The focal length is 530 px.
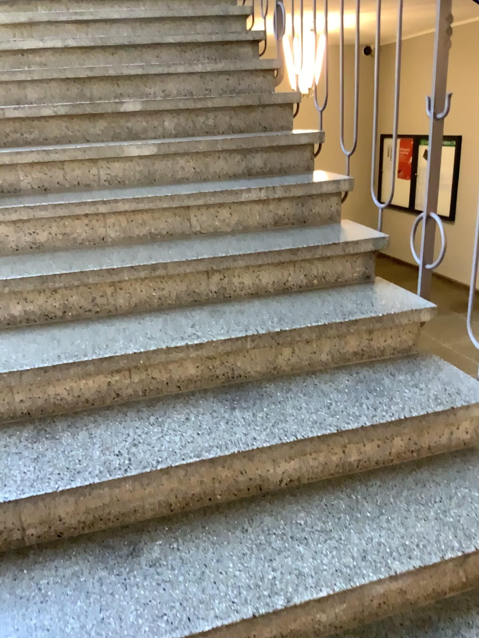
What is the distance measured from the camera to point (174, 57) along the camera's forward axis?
2635mm

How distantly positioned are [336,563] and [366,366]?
0.65 metres

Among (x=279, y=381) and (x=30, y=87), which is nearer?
(x=279, y=381)

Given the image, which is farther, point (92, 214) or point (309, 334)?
point (92, 214)

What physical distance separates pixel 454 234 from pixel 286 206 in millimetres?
640

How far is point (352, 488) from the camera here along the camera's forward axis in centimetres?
138

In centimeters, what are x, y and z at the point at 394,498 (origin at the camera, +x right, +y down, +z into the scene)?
(39, 46, 133)

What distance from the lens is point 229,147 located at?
225 cm

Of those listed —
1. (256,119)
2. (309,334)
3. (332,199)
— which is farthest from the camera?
(256,119)

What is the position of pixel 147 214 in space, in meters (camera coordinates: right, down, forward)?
(-0.33, -0.36, 1.94)

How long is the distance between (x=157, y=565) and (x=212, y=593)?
0.15 metres

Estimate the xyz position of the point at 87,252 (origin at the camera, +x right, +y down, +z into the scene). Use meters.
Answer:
(-0.53, -0.21, 1.88)

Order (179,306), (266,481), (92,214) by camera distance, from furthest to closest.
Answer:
(92,214)
(179,306)
(266,481)

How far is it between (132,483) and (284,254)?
0.90 meters

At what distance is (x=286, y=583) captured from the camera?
110 cm

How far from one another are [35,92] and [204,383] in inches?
69.2

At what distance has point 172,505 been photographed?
1310 millimetres

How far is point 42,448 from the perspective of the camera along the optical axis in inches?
52.1

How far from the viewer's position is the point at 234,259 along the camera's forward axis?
1.77m

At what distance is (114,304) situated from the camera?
1724 millimetres

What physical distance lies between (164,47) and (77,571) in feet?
7.95

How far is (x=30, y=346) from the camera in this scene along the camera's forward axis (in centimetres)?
151
